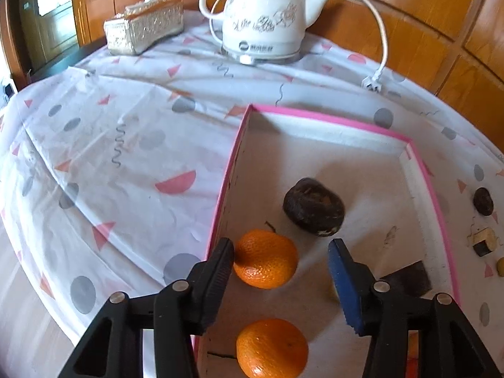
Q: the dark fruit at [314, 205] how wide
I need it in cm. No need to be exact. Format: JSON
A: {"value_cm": 4}
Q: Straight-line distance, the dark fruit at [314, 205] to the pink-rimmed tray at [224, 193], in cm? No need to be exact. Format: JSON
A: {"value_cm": 6}
